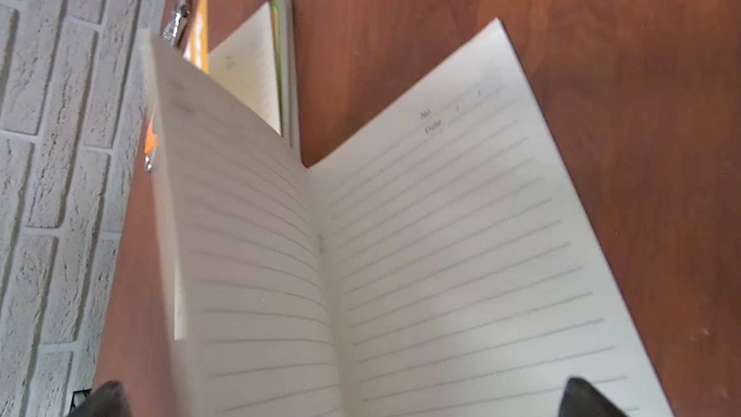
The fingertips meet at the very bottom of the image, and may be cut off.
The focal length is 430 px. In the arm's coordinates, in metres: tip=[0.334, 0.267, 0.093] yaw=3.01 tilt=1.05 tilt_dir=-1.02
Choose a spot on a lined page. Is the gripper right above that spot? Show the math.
Lined page: at (480, 302)
Going straight down, the gripper lands at: (535, 365)
Offset right in the picture: about -0.021 m
Offset up in the picture: about 0.019 m
Picture right, in the arm's axes = (cos(yaw), sin(yaw)) = (cos(3.01), sin(3.01)) = (-0.991, 0.131)
Picture up, in the arm's axes = (-sin(yaw), cos(yaw)) = (-0.131, -0.991)
Move = offset right * picture right + offset up * picture up = -0.021 * (-0.991, 0.131) + 0.019 * (-0.131, -0.991) = (0.018, -0.022) m
New position = tip + move = (0.334, 0.267) + (0.018, -0.022) = (0.352, 0.245) m
Length of the move = sqrt(0.018^2 + (-0.022)^2) = 0.028 m
Lined up (within 0.02 m)? 0.028 >= 0.02, so no
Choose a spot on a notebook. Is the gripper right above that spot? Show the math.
Notebook: at (395, 297)
Going straight down, the gripper lands at: (535, 365)
Offset right in the picture: about -0.066 m
Offset up in the picture: about 0.021 m
Picture right, in the arm's axes = (cos(yaw), sin(yaw)) = (cos(3.01), sin(3.01)) = (-0.991, 0.131)
Picture up, in the arm's axes = (-sin(yaw), cos(yaw)) = (-0.131, -0.991)
Move = offset right * picture right + offset up * picture up = -0.066 * (-0.991, 0.131) + 0.021 * (-0.131, -0.991) = (0.063, -0.029) m
New position = tip + move = (0.334, 0.267) + (0.063, -0.029) = (0.397, 0.238) m
Length of the move = sqrt(0.063^2 + (-0.029)^2) = 0.069 m
Lined up (within 0.02 m)? 0.069 >= 0.02, so no
